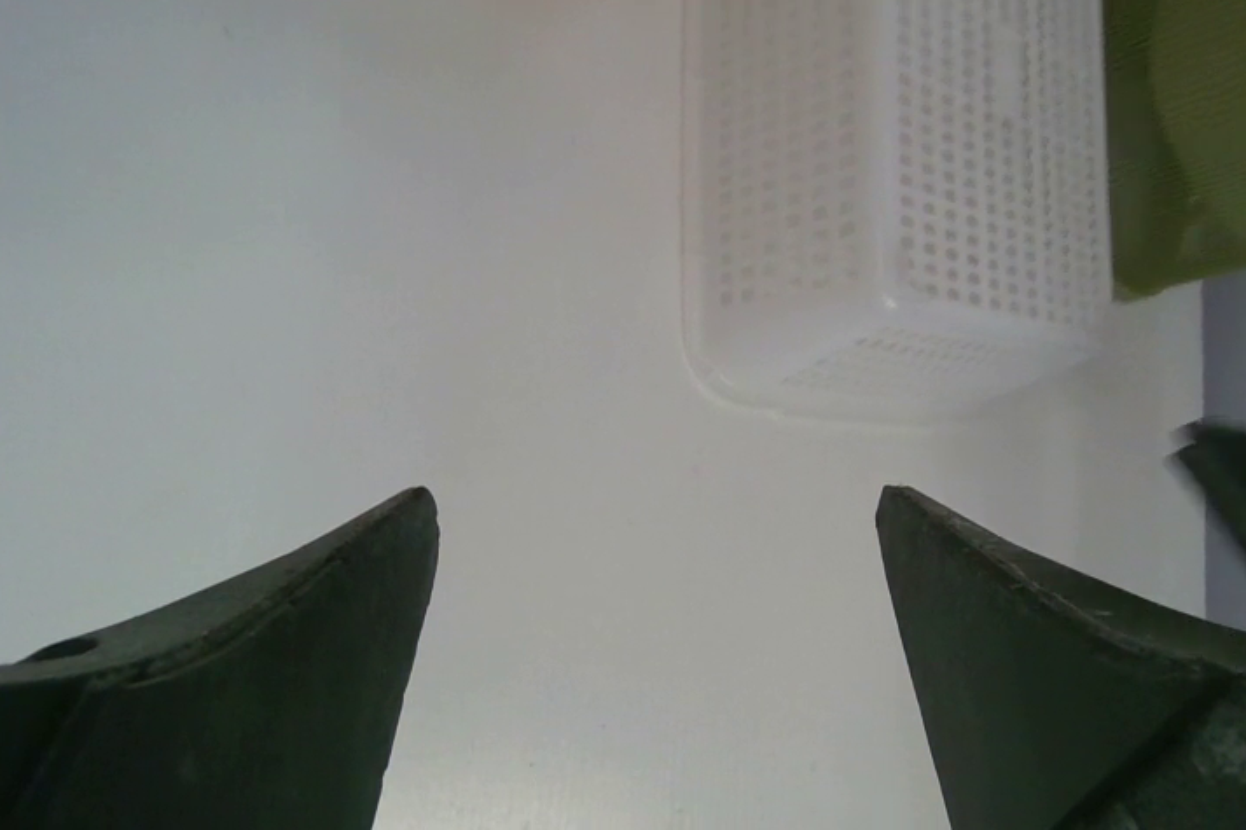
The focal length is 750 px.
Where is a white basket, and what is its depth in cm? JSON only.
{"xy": [895, 210], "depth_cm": 32.8}
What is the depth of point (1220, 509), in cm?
31.9
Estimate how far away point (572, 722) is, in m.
0.342
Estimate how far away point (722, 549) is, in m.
0.393
